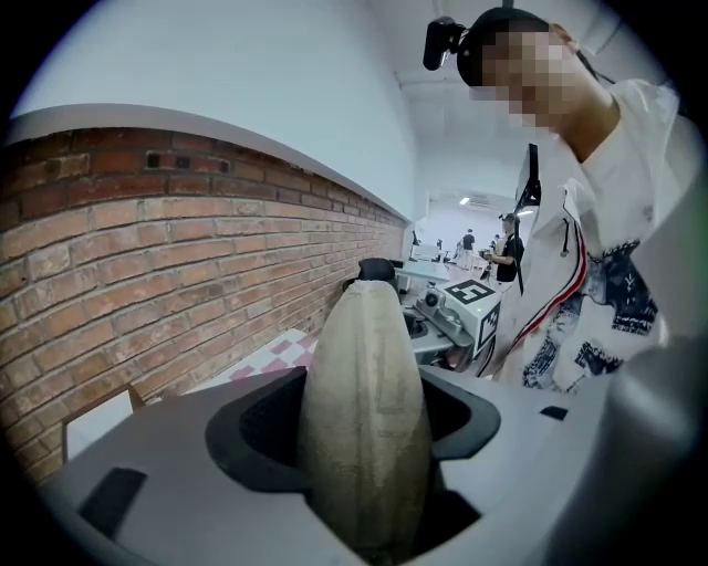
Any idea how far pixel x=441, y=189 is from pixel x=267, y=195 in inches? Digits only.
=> 116.9
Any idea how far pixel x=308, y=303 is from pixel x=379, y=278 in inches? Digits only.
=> 18.3
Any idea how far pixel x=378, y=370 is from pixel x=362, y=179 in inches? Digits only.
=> 36.8
